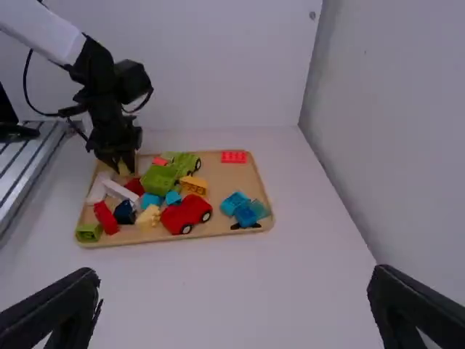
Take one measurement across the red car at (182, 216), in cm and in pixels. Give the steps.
True size: about 9.1 cm
Opposite edges: (166, 227), (206, 201)
Size in the image = sqrt((206 - 166)^2 + (227 - 201)^2) = 48 px
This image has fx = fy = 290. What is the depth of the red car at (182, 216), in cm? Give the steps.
Distance from the camera = focal length * true size / size in the image = 290 * 9.1 / 48 = 55.0 cm
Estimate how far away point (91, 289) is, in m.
0.092
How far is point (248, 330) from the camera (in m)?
0.416
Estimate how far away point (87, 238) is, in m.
0.510
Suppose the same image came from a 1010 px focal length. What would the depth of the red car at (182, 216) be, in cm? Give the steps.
Distance from the camera = focal length * true size / size in the image = 1010 * 9.1 / 48 = 191.5 cm
